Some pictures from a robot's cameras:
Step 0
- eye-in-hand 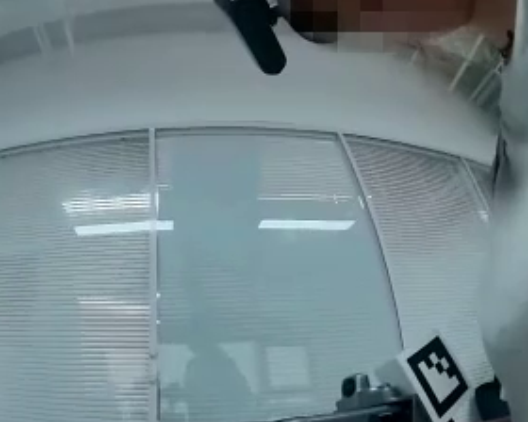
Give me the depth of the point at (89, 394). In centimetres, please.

74 cm

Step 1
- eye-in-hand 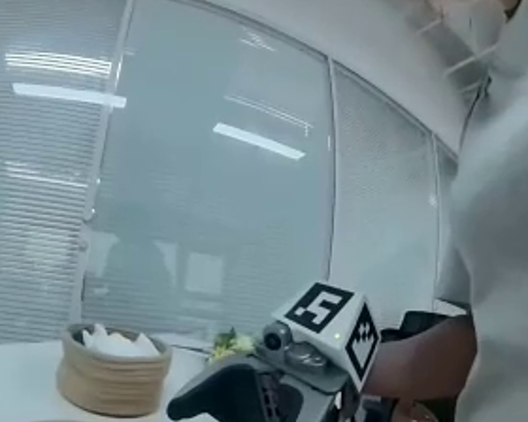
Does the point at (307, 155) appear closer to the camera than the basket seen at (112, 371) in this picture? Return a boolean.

false

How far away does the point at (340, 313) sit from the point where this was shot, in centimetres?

25 cm

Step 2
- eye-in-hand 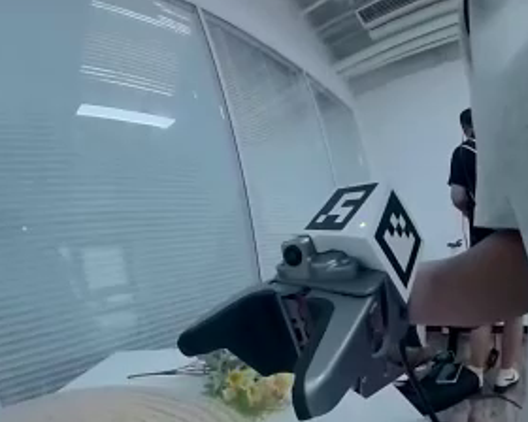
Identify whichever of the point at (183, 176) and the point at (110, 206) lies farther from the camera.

the point at (183, 176)

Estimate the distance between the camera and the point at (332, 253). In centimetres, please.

23 cm

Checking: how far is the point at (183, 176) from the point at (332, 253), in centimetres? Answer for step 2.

91 cm

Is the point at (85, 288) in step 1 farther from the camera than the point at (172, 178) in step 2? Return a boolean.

false

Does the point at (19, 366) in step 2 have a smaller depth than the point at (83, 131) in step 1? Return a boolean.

true

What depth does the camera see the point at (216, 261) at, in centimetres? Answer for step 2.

108 cm

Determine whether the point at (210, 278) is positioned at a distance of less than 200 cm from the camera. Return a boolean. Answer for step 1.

true

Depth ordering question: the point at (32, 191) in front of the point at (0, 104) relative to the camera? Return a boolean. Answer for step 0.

true

